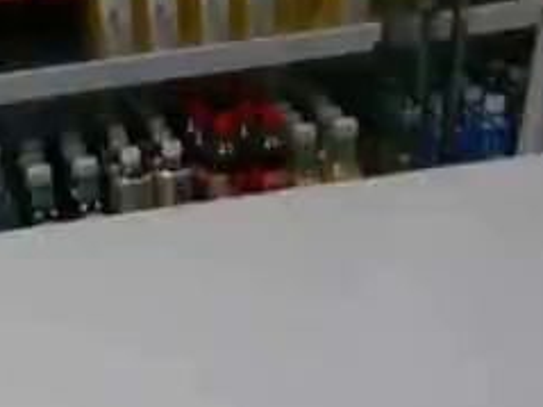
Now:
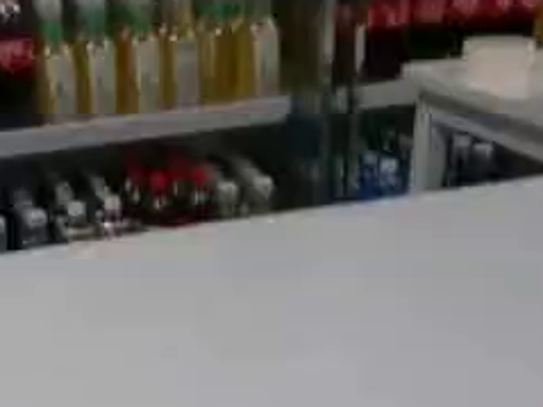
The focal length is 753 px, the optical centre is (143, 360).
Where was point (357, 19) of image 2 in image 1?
out of view
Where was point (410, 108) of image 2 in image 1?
[529, 32]
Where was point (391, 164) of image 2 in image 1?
[499, 102]
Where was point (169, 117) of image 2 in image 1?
[239, 48]
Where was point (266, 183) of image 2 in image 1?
[350, 124]
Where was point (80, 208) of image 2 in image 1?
[136, 154]
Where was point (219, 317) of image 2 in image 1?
[302, 332]
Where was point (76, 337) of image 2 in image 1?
[102, 360]
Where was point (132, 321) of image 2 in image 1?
[181, 336]
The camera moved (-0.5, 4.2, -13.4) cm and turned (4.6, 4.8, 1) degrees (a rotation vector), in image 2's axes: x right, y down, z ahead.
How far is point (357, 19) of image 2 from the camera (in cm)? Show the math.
In image 1: out of view, so can't triangulate
Depth by eye ≈ 120.3 cm
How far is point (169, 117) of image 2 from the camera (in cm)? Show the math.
In image 1: (239, 48)
Lens distortion: small
Without the rotation = (239, 48) rotated by (-4.6, -4.8, -1) degrees = (169, 118)
Parallax in y = 118 − 117 = 1 px, too small to triangulate
Depth by eye ≈ 127.8 cm
